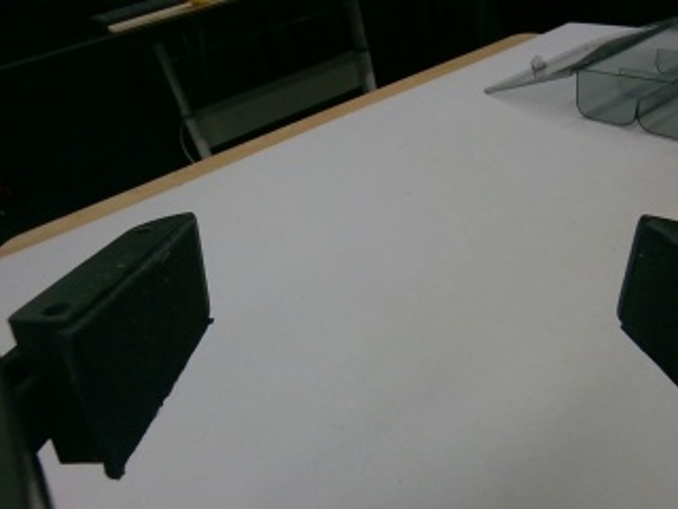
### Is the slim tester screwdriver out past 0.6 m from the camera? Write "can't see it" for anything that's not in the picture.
can't see it

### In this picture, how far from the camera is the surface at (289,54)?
1.856 m

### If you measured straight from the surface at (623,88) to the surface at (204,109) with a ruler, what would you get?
1.618 m

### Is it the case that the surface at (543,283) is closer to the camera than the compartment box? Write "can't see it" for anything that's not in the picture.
yes

